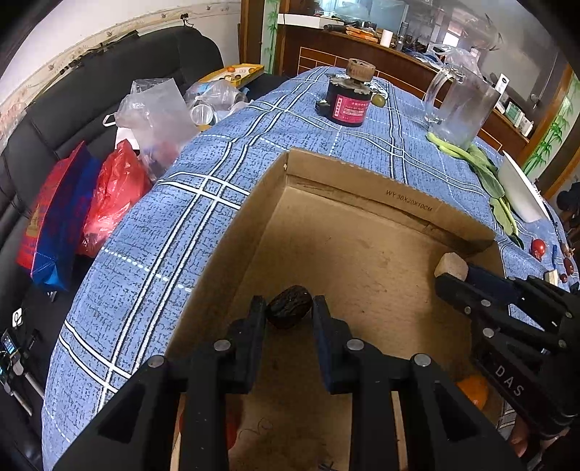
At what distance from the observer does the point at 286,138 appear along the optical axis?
8.05 inches

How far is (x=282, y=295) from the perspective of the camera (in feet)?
0.395

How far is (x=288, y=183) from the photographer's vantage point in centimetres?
17.8

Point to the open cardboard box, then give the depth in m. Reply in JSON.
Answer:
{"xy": [363, 250], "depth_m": 0.157}

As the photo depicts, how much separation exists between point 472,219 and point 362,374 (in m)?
0.163

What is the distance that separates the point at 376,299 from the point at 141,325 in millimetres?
152

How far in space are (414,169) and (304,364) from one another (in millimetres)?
238

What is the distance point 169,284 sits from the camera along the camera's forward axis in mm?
125

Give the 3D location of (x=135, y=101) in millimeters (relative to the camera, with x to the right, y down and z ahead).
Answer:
(-358, -330, 345)

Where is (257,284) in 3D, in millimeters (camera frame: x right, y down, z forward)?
(-20, 25, 138)

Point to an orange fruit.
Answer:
(473, 390)

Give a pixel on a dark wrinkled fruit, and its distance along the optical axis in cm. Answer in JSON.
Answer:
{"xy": [289, 306], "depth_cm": 11.5}

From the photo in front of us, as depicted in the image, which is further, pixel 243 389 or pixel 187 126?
pixel 187 126

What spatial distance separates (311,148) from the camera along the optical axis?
206mm

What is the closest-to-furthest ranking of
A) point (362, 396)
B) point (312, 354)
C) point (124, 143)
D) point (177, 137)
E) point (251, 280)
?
point (362, 396) → point (312, 354) → point (251, 280) → point (124, 143) → point (177, 137)

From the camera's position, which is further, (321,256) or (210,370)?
(321,256)

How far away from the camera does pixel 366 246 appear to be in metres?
0.159

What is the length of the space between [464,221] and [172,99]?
0.646 m

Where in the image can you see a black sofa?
(73,120)

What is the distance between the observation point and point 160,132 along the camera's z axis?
426 mm

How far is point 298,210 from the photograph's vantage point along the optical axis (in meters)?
0.170
